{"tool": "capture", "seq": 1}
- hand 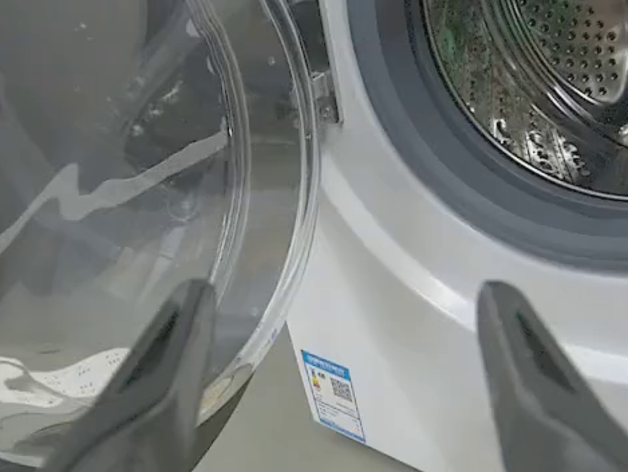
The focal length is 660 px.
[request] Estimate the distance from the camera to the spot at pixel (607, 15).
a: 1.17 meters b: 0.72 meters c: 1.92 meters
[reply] b
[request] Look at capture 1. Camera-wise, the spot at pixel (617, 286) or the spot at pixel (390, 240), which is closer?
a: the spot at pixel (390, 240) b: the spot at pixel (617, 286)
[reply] b
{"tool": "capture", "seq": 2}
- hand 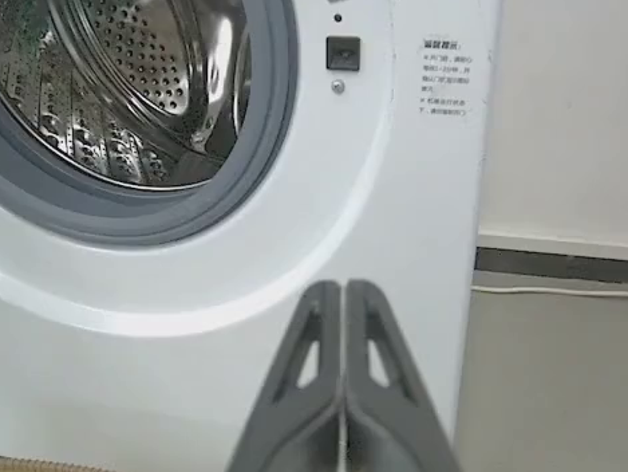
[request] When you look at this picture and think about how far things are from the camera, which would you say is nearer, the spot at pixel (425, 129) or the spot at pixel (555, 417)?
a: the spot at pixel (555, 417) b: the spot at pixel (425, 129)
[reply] b
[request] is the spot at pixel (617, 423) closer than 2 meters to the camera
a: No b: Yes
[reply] b
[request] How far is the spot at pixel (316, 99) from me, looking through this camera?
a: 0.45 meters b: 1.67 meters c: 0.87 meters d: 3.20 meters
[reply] a
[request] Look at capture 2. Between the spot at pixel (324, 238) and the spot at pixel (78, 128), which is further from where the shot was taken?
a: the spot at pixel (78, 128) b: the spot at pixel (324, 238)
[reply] a
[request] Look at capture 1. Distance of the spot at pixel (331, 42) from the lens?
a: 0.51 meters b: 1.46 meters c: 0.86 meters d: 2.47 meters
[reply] a
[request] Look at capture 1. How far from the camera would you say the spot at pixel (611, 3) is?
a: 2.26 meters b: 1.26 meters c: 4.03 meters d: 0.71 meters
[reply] d
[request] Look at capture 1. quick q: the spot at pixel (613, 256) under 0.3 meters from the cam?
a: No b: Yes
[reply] a
